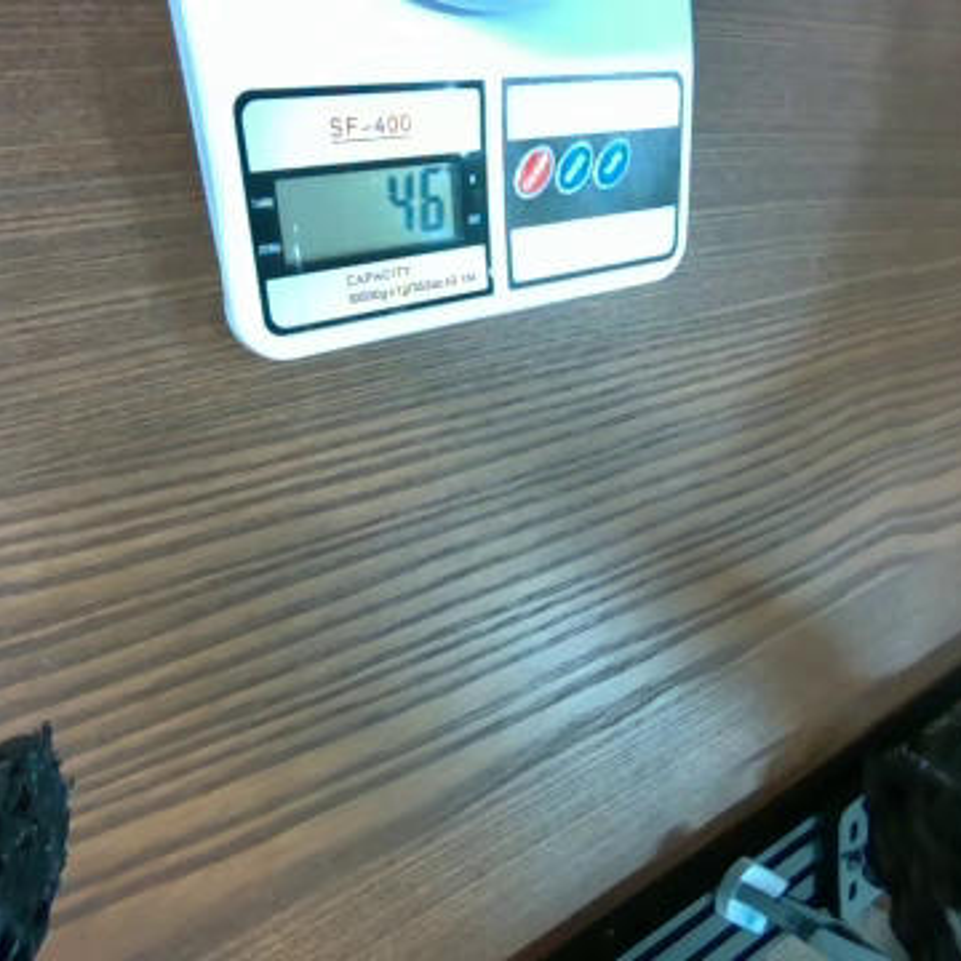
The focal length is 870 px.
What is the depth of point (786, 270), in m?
0.333
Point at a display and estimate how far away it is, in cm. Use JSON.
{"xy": [364, 212], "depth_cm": 21.3}
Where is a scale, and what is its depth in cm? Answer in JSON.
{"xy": [441, 142], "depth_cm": 21.9}
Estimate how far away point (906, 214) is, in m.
0.368
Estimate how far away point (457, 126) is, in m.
0.220
